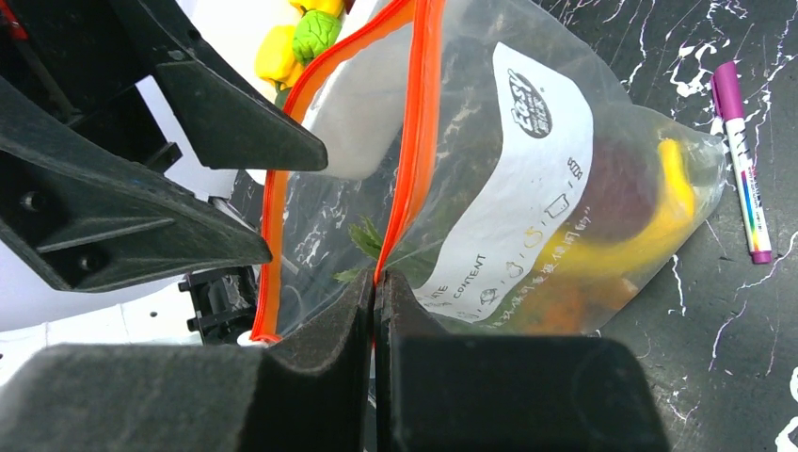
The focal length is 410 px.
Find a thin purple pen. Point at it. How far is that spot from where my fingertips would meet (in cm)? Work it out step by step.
Where the fingertips would meet: pixel (376, 277), depth: about 14.9 cm
Thin purple pen: pixel (743, 179), depth: about 27.4 cm
Ahead = object depth - fingertip depth = 27.4 - 14.9 = 12.5 cm
Right of the fingertips: about 24.2 cm
Down from the fingertips: about -5.2 cm
Total distance = sqrt(ahead^2 + right^2 + down^2) = sqrt(12.5^2 + 24.2^2 + (-5.2)^2) = 27.7 cm
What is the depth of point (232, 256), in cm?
15.2
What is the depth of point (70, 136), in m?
0.129
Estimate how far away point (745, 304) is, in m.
0.272
